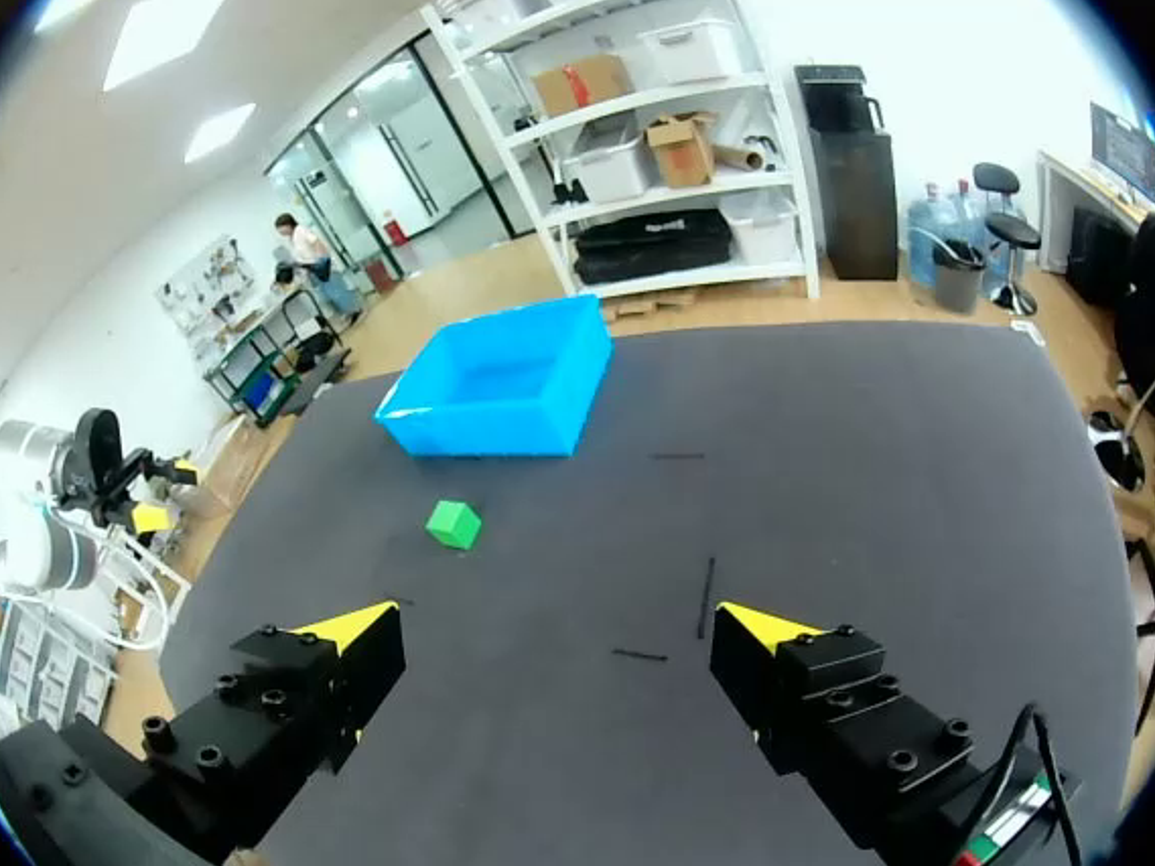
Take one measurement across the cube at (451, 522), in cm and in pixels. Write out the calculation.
Actual size ≈ 4.7 cm
Endpoints: (433, 512), (479, 538)
Apparent size = sqrt((479 - 433)^2 + (538 - 512)^2) = 53 px
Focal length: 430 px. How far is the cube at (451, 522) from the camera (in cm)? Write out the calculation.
Distance = focal length * actual size / apparent size = 430 * 4.7 / 53 = 38.1 cm
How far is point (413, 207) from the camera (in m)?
3.428
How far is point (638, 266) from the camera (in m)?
1.762
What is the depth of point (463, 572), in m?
0.350
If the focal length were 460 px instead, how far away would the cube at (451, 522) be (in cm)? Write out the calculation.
Distance = focal length * actual size / apparent size = 460 * 4.7 / 53 = 40.8 cm
